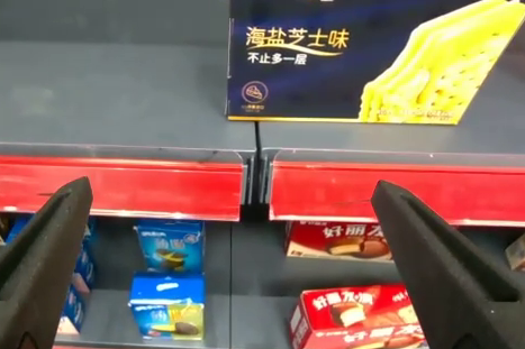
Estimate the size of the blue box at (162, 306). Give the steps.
Actual span ≈ 9.6 cm
Edges: (129, 306), (204, 306)
Apparent span = 204 - 129 = 75 px
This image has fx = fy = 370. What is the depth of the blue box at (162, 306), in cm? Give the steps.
Depth = focal length * actual span / apparent span = 370 * 9.6 / 75 = 47.4 cm
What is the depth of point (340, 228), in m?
0.583
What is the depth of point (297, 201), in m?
0.247
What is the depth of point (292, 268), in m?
0.631
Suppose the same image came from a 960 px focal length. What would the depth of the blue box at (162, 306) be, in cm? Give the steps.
Depth = focal length * actual span / apparent span = 960 * 9.6 / 75 = 122.9 cm
